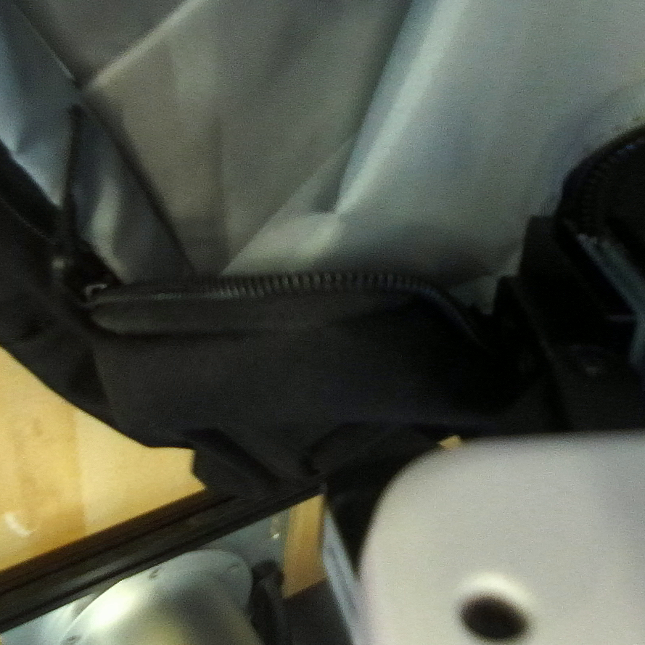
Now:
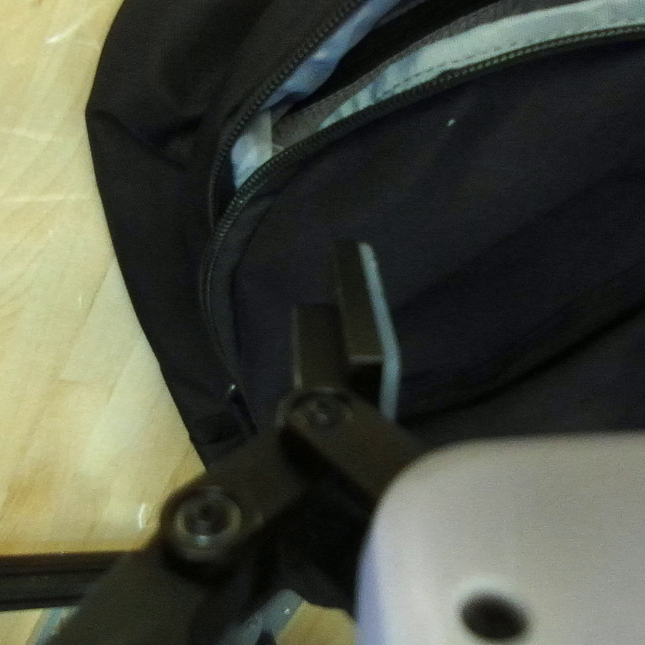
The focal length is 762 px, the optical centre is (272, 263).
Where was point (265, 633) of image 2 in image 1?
[261, 564]
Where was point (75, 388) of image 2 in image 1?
out of view
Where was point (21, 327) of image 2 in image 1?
out of view
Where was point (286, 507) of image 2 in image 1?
on the gripper
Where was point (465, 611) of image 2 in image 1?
on the gripper
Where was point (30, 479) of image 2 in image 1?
out of view
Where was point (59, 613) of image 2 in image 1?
out of view
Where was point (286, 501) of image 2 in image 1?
on the gripper
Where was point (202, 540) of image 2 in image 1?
on the gripper
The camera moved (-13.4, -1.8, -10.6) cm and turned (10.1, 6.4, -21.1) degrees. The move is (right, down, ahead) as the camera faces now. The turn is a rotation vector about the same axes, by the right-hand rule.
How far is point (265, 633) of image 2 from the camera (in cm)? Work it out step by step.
Match in image 1: (261, 564)
Lens distortion: small
Without the rotation = (261, 564) rotated by (-10.1, -6.4, 21.1) degrees = (26, 692)
Parallax in x = 26 − 265 = -239 px
Pixels from centre = 26 − 272 = -246 px
Depth = (focal length × move right − pixels from centre × move ahead) / parallax = (762 × (-13.4) − (-246) × (-10.6)) / (-239) = (-10210.8 − 2607.6) / (-239) = -12818.4 / (-239) = 53.6 cm
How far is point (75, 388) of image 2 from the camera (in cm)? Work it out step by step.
Match in image 1: out of view, so can't triangulate
Depth by eye ≈ 35.6 cm
